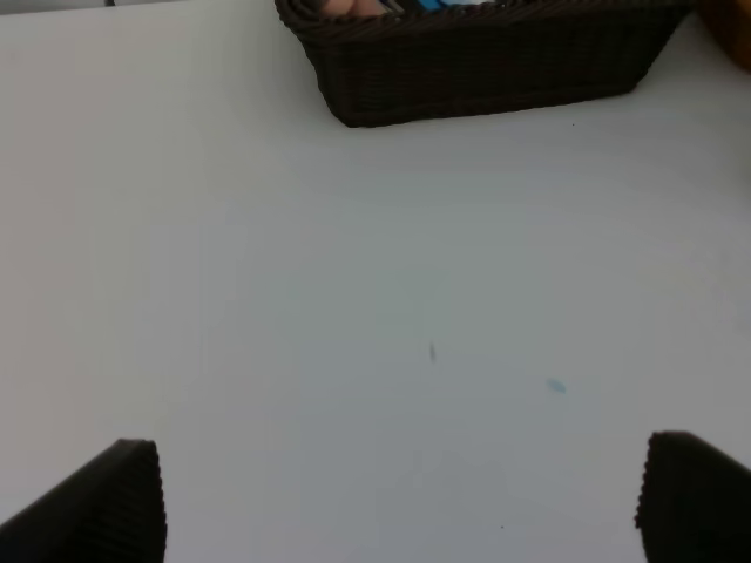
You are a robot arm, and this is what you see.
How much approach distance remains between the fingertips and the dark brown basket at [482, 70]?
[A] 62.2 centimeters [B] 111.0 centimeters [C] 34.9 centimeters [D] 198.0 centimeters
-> C
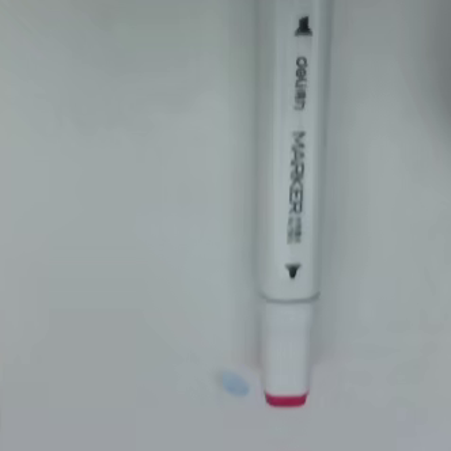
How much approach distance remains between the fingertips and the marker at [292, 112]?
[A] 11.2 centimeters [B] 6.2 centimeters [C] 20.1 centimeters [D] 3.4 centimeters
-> B
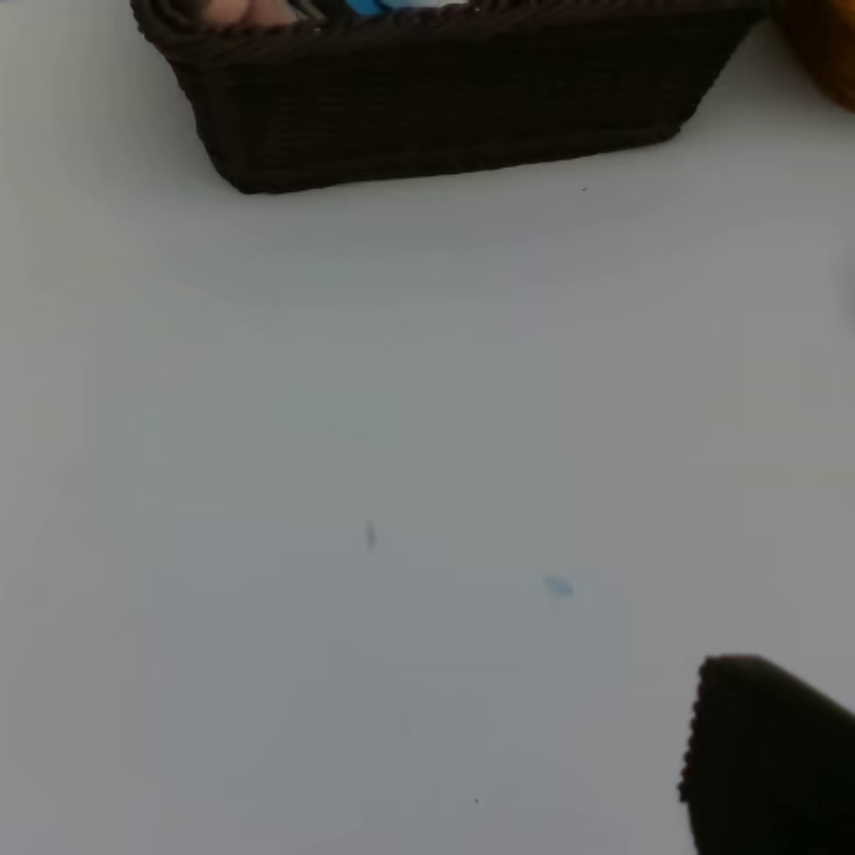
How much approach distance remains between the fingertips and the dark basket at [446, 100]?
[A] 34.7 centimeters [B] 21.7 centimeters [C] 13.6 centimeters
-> A
